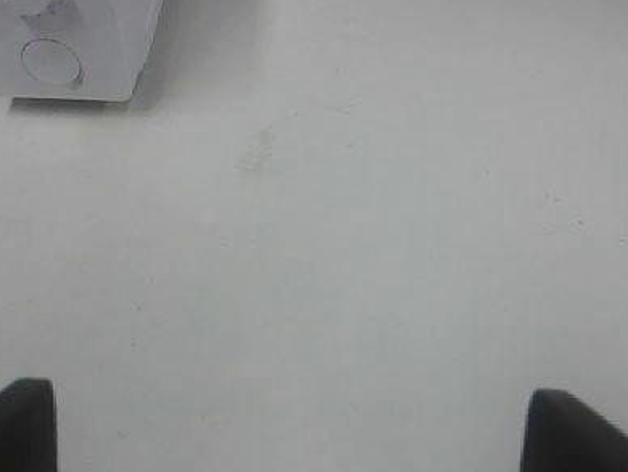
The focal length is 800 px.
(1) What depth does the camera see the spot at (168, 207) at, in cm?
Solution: 47.9 centimeters from the camera.
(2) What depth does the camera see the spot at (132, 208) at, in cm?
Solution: 47.8 centimeters from the camera.
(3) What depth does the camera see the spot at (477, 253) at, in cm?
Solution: 45.8 centimeters from the camera.
